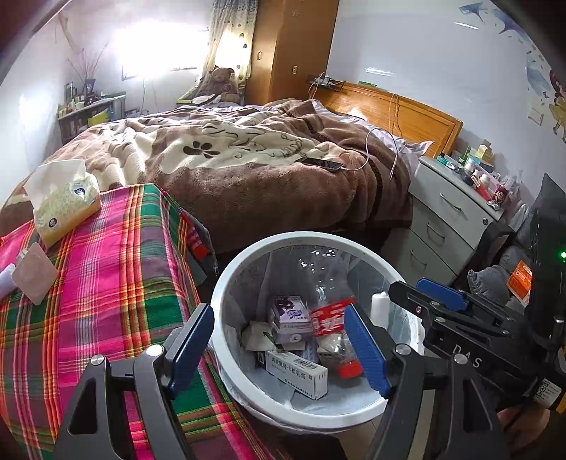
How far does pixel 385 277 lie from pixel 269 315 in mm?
166

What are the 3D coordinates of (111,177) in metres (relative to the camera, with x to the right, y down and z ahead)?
(-0.457, -0.192, 0.434)

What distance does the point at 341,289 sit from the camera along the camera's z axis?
0.33 meters

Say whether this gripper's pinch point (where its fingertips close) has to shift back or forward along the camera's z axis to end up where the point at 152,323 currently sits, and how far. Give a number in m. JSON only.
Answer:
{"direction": "forward", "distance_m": 0.039}

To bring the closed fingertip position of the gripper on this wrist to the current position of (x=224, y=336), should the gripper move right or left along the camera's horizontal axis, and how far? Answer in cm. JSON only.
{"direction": "left", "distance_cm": 4.9}

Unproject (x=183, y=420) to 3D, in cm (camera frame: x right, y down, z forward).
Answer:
(-7.5, 13.2, 11.5)

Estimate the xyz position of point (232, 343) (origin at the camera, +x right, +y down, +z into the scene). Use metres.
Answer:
(-0.049, 0.096, 0.203)

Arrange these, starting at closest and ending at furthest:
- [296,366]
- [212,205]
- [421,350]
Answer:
[421,350], [296,366], [212,205]

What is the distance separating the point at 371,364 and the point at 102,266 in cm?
28.5

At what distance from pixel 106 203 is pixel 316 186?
51.6cm

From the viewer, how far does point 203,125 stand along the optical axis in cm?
68.4

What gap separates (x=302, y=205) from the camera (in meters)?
0.58

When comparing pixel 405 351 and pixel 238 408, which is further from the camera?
pixel 238 408

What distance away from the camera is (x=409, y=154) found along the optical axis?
2.423ft

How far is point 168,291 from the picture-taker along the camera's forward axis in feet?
0.66

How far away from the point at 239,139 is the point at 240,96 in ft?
6.29

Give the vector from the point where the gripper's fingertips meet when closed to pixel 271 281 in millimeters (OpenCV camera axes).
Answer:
(-14, 12, 172)

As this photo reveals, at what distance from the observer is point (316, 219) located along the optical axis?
0.63 meters

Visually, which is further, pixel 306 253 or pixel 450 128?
pixel 450 128

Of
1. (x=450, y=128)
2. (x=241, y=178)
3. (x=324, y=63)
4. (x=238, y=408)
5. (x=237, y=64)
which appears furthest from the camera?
(x=237, y=64)

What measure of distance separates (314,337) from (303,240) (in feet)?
0.43

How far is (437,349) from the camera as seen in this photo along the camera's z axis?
0.09 m

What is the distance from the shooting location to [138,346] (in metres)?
0.15

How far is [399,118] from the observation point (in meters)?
1.00

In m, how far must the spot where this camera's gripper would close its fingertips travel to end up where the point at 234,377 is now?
0.08

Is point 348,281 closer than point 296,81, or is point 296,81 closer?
point 348,281

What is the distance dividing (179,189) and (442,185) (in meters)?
0.84
